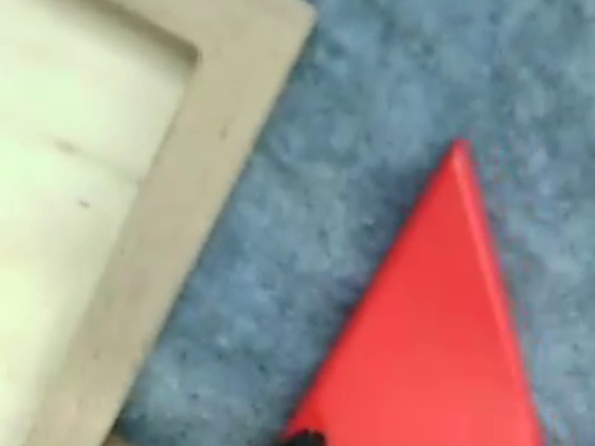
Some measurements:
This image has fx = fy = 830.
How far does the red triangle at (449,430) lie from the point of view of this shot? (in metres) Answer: The camera is 0.11 metres from the red triangle at (449,430).
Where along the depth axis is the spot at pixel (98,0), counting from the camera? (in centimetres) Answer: The depth is 9 centimetres.
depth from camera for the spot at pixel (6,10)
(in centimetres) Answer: That's 9 centimetres.
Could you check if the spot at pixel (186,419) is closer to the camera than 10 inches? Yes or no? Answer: Yes
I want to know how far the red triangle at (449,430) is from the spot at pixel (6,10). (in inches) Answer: I get 3 inches.
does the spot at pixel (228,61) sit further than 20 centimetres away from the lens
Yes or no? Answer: No
